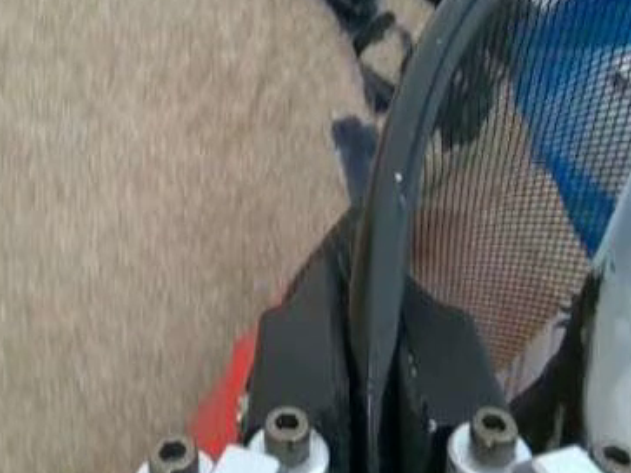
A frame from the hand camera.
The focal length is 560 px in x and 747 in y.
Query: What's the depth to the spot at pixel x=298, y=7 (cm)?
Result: Seen from the camera, the spot at pixel x=298, y=7 lies at a depth of 43.1 centimeters.
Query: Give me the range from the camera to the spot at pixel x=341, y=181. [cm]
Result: The spot at pixel x=341, y=181 has a depth from the camera of 41.7 centimeters.
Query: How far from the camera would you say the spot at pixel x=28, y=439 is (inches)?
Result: Along the camera's viewing axis, the spot at pixel x=28, y=439 is 11.6 inches out.
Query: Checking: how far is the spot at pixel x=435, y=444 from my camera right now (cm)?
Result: The z-distance from the camera to the spot at pixel x=435, y=444 is 9.1 centimeters.
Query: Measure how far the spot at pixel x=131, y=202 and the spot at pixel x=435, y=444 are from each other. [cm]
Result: The real-world distance between the spot at pixel x=131, y=202 and the spot at pixel x=435, y=444 is approximately 29.5 centimeters.
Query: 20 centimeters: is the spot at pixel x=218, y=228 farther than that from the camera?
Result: yes
